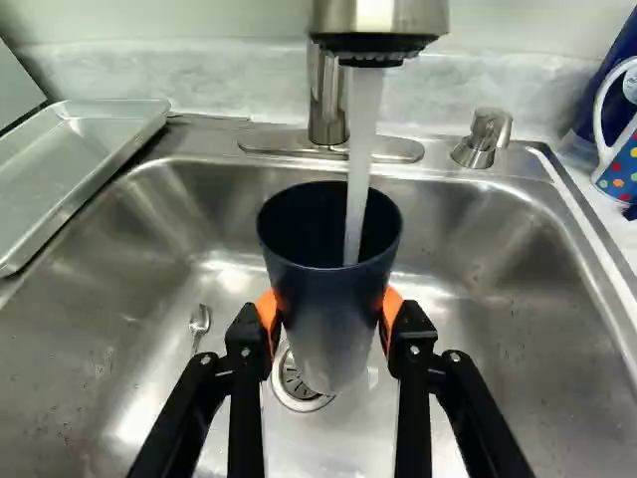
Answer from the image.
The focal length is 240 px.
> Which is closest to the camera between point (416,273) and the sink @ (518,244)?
the sink @ (518,244)
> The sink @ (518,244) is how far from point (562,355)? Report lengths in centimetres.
approximately 12.5 cm
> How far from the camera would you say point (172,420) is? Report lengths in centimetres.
approximately 9.1 cm
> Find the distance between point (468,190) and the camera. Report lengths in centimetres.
approximately 29.7 cm
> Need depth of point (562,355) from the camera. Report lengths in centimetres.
approximately 22.2 cm
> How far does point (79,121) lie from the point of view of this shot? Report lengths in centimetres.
approximately 39.2 cm
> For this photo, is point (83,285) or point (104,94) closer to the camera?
point (83,285)
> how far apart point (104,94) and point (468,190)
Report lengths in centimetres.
approximately 60.1 cm
